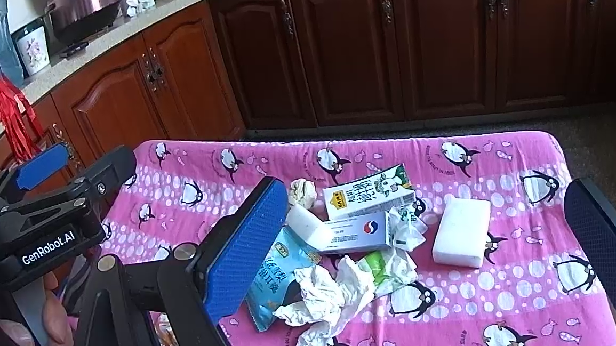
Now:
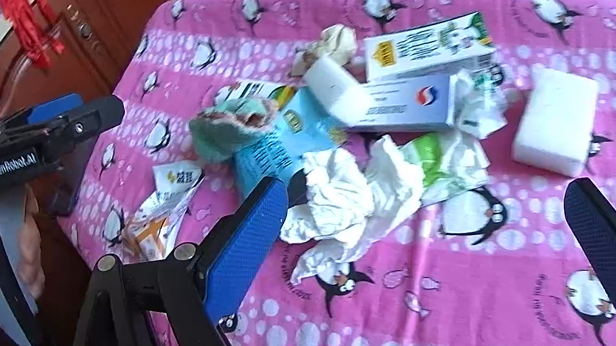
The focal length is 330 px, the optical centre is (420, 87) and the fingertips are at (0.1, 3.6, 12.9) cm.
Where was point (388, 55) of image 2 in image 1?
[341, 200]
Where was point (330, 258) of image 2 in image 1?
[321, 334]
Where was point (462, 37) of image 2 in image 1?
[390, 184]
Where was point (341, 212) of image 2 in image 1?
[324, 303]
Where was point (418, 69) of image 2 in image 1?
[363, 209]
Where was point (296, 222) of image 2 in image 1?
[295, 313]
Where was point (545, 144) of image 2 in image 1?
[454, 250]
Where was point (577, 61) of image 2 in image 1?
[477, 187]
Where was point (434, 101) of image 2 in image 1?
[375, 230]
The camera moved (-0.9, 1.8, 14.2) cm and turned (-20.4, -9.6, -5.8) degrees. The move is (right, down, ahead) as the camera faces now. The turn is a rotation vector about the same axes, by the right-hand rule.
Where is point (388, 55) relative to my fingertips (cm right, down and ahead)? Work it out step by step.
Same point in image 1: (341, 200)
Lens distortion: too large to triangulate
Depth by eye ≈ 30.9 cm
Right of the camera = (x - centre x) × depth / focal length = (388 - 420) × 30.9 / 330 = -3.0 cm
Down from the camera = (y - centre y) × depth / focal length = (55 - 87) × 30.9 / 330 = -3.0 cm
From the fingertips = (right, down, depth) - fingertips = (-3.0, -3.0, 30.9) - (0.1, 3.6, 12.9) = (-3.1, -6.6, 18.0) cm
Between the fingers? no
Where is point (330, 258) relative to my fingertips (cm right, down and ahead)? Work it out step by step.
Same point in image 1: (321, 334)
Lens distortion: too large to triangulate
Depth by eye ≈ 20.0 cm
Right of the camera ≈ -6.2 cm
Down from the camera ≈ 11.8 cm
From the fingertips = (right, down, depth) - fingertips = (-6.2, 11.8, 20.0) - (0.1, 3.6, 12.9) = (-6.3, 8.2, 7.1) cm
Between the fingers? no
